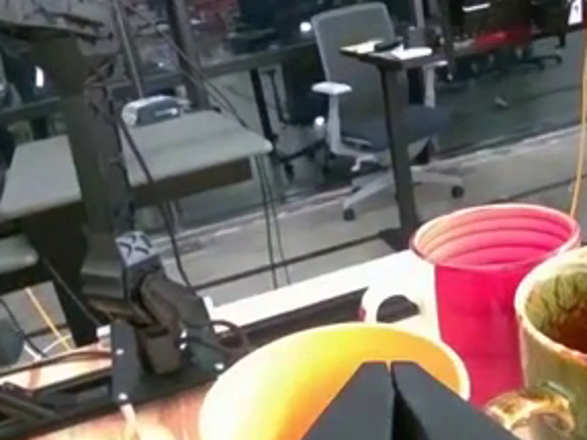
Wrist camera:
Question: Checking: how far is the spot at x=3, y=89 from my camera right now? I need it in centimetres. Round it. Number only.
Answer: 353

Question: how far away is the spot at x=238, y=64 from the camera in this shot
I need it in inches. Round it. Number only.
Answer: 147

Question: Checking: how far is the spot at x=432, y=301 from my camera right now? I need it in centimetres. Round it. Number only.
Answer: 34

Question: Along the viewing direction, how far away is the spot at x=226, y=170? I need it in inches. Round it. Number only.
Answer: 46

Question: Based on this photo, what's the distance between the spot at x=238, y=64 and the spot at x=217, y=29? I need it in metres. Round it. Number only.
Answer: 0.24

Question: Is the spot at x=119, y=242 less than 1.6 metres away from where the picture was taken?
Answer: Yes

